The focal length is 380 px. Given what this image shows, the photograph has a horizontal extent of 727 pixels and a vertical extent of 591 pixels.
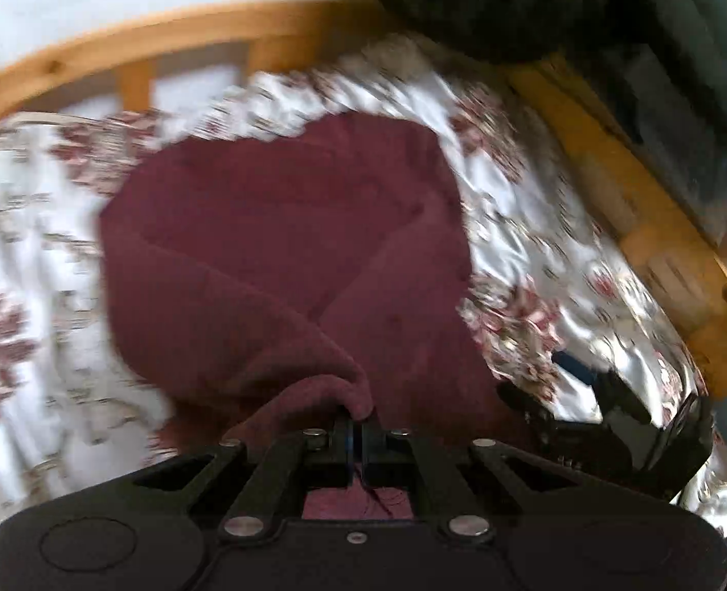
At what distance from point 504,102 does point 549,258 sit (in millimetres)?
260

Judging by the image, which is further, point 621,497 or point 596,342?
point 596,342

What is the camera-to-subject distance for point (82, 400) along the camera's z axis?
28.4 cm

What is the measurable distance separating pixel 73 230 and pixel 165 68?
0.855 ft

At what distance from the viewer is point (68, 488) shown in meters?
0.24

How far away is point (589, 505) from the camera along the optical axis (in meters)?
0.06

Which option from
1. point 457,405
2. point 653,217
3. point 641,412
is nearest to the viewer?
point 641,412

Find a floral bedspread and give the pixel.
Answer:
(9,236)

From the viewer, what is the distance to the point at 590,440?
244 mm

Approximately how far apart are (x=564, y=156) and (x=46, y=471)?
79.4cm

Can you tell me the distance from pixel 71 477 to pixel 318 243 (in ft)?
1.17

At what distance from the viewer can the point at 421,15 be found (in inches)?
13.00

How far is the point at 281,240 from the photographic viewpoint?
0.41 m

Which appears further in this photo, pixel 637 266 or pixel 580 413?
pixel 637 266

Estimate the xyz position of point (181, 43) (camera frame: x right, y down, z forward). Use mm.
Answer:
(-238, -341, 387)

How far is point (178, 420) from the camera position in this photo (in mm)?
315

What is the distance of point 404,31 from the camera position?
559 mm

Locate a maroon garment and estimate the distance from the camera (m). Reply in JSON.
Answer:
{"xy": [281, 236], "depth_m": 0.412}

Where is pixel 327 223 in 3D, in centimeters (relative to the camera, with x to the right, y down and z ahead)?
(-4.1, -8.2, 43.3)
